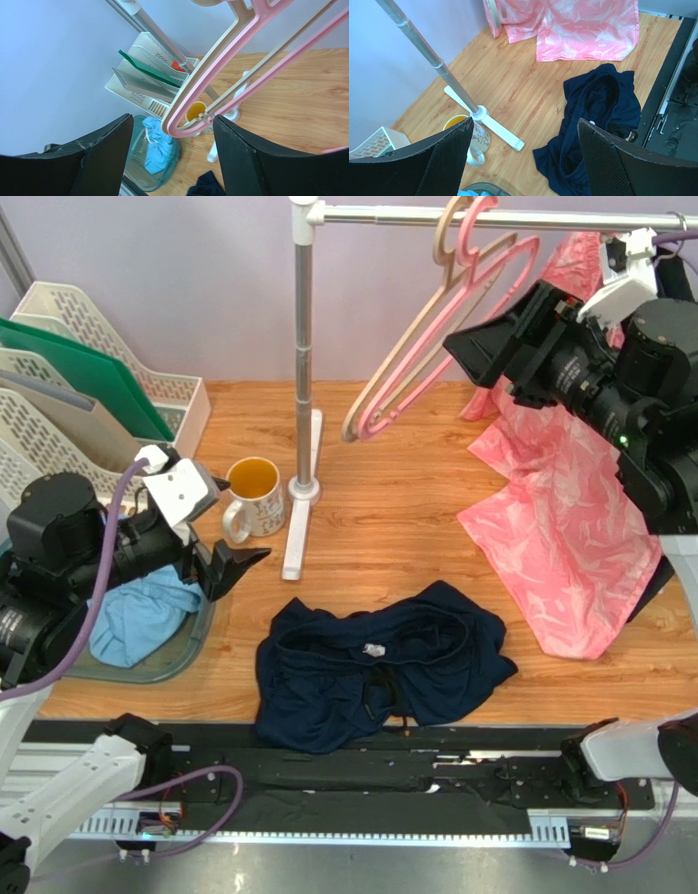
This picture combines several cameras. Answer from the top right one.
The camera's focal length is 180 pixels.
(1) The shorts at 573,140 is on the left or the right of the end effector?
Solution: For the shorts at 573,140, it's right.
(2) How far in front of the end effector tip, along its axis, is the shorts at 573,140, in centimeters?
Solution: About 12.1 cm.
